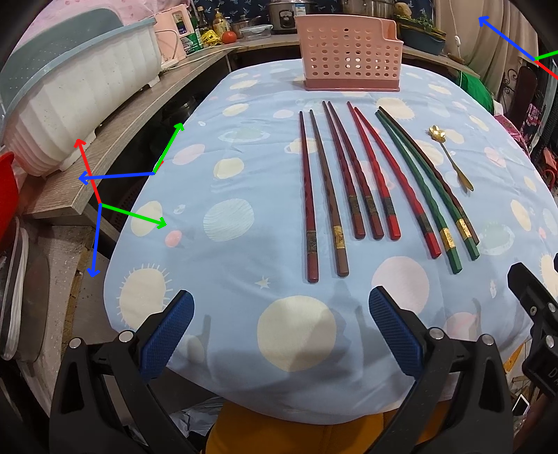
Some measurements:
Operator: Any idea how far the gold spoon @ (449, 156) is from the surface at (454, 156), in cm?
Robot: 0.9 centimetres
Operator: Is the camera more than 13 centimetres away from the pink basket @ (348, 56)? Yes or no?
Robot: yes
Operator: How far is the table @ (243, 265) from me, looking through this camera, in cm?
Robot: 16.2 centimetres
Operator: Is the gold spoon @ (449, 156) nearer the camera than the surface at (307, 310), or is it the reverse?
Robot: the surface at (307, 310)
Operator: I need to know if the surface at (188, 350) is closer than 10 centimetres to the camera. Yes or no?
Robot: no
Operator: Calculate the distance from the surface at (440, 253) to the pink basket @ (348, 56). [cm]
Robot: 32.5 centimetres
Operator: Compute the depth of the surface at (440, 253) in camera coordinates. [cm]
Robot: 13.4 centimetres
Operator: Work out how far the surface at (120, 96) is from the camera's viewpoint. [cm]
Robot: 26.7 centimetres
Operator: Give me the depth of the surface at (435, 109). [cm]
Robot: 25.5 centimetres
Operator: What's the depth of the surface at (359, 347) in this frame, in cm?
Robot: 11.6 centimetres
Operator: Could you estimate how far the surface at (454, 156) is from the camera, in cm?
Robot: 19.4 centimetres
